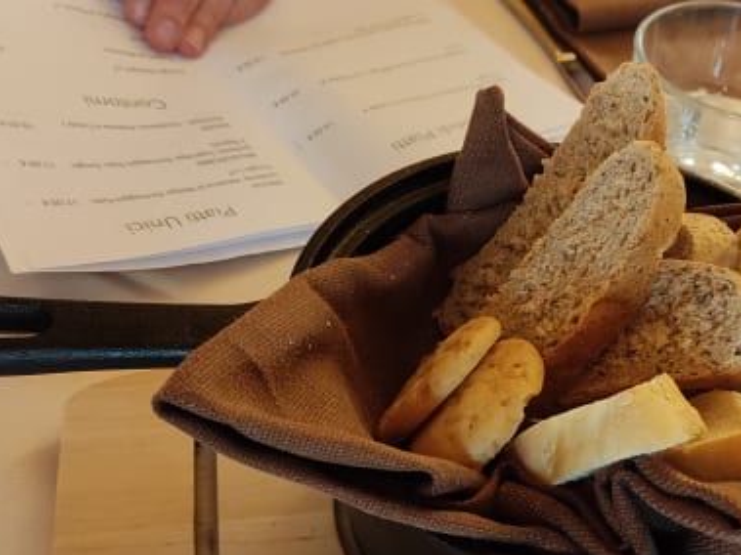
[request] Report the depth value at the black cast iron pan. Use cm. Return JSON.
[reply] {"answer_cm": 43.9}
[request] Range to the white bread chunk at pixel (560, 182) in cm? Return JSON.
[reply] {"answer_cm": 50.4}
